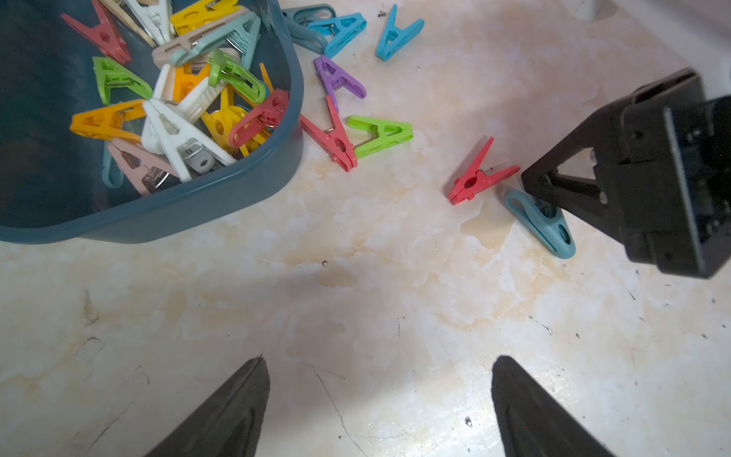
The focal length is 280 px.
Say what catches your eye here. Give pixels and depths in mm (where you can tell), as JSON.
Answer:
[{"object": "clothespins", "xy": [178, 128], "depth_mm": 161}, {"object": "teal clothespin", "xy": [540, 225], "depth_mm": 186}, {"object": "tabletop", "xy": [363, 307], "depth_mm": 180}, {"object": "storage box", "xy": [233, 203]}]

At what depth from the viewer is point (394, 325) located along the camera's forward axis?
178 millimetres

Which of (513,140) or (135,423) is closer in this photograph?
(135,423)

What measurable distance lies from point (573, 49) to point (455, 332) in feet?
0.836

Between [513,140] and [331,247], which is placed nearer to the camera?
[331,247]

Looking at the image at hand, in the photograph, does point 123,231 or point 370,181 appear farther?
point 370,181

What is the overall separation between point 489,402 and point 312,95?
9.17 inches

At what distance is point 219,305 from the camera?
0.177 metres

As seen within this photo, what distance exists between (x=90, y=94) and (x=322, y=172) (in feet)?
0.566

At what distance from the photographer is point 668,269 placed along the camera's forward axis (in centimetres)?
10.9

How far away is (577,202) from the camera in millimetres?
160

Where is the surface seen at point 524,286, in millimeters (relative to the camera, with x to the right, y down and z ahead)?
(109, 37, 187)

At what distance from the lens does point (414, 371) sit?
172 mm

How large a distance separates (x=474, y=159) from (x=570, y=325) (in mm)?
125

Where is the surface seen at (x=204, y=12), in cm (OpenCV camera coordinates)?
(-12.5, -15.6, 21.5)

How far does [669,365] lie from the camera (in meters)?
0.179

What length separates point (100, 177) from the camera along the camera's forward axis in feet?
0.615

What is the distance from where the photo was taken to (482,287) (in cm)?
18.6
